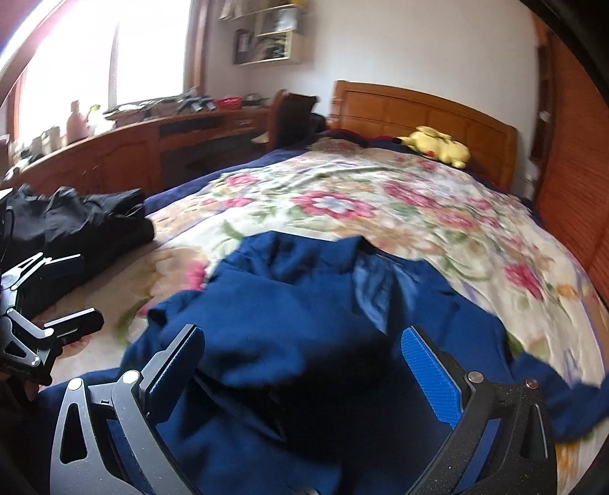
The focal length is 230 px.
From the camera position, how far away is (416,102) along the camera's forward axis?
1.205 m

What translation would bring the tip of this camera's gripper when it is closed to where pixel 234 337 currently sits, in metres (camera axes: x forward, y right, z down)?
(0.027, -0.049, 0.019)

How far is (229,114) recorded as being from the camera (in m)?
1.253

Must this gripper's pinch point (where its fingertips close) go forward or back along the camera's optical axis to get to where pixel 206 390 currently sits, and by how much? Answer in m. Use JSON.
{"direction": "forward", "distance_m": 0.030}

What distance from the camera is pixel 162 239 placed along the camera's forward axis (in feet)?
1.308

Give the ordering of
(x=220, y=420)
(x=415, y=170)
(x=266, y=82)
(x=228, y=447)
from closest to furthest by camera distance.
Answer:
(x=228, y=447) → (x=220, y=420) → (x=415, y=170) → (x=266, y=82)

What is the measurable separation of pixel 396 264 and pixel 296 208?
0.880ft

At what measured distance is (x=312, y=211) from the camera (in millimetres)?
524

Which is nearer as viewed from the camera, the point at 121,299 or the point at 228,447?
the point at 228,447

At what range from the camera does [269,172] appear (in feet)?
2.556

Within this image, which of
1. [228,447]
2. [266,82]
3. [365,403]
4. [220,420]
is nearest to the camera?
[228,447]

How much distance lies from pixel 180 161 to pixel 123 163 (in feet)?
1.323

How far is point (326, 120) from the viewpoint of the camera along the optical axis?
1559 millimetres

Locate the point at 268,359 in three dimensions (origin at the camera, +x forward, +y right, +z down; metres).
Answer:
(0.137, -0.020, 0.062)

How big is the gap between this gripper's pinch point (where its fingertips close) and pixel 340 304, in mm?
165

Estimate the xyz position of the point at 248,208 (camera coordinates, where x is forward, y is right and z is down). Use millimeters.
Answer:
(518, -121, -119)

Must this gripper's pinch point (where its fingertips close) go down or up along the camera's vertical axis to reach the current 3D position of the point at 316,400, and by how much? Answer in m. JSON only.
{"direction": "down", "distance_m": 0.086}

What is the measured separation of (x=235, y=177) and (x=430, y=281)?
650mm

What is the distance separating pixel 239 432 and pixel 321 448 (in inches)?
2.68

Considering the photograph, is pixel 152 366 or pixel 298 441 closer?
pixel 152 366

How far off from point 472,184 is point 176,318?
4.553ft

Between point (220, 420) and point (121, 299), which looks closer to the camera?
point (220, 420)

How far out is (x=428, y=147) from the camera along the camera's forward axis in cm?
113.6

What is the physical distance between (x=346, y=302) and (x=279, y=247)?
0.444 ft

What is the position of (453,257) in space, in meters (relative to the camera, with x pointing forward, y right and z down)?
(0.408, 0.312, -0.004)

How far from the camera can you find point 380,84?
129.3cm

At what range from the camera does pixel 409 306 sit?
282 mm
